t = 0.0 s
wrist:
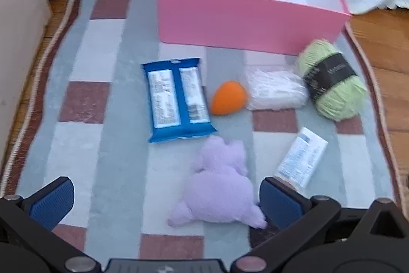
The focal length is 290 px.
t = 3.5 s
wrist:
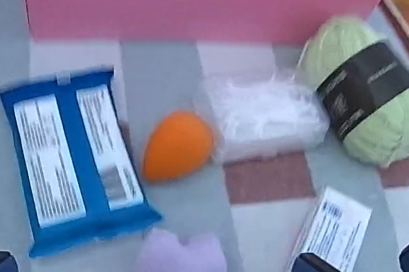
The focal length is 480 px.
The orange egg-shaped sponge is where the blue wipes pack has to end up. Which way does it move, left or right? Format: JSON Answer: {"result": "right"}
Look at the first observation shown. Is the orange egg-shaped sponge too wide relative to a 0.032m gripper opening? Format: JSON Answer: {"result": true}
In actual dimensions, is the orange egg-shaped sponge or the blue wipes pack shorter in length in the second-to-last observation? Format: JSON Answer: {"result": "orange egg-shaped sponge"}
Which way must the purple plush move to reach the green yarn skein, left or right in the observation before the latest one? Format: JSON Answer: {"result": "right"}
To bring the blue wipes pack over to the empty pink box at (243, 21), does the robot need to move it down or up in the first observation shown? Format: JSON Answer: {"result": "up"}
